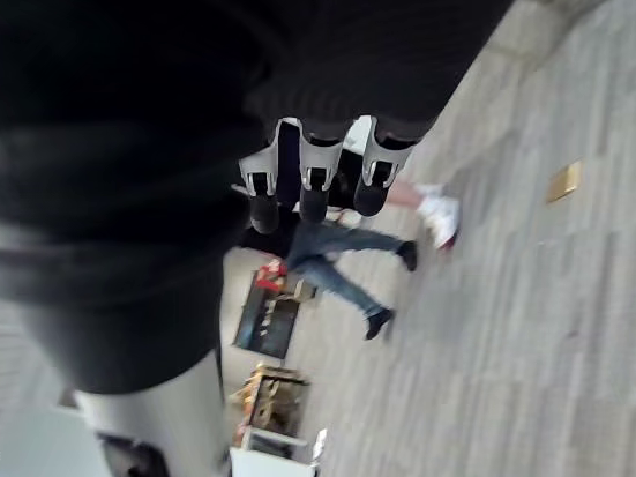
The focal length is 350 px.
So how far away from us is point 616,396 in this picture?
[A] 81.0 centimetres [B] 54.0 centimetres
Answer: A
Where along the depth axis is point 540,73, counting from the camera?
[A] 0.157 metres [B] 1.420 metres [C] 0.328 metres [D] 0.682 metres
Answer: B
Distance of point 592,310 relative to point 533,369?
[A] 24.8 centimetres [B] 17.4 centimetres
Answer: A
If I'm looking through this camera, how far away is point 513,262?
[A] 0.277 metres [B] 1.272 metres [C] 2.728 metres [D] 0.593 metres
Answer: B
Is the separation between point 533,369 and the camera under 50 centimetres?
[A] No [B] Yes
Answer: A
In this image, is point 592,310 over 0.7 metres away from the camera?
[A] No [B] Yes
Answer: B
